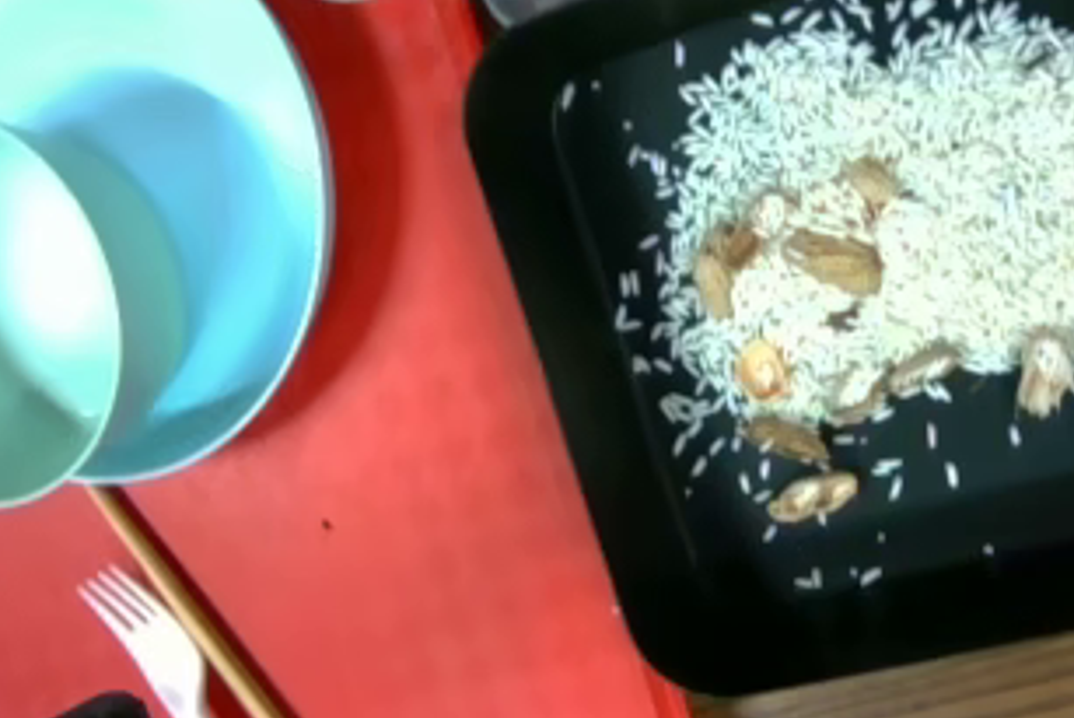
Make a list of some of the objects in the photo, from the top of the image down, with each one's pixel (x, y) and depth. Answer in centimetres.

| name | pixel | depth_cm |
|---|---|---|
| brown peanut | [872, 180] | 30.5 |
| brown peanut | [844, 264] | 30.8 |
| brown peanut | [935, 362] | 31.3 |
| brown peanut | [764, 376] | 32.4 |
| brown peanut | [778, 436] | 32.3 |
| brown peanut | [806, 499] | 32.8 |

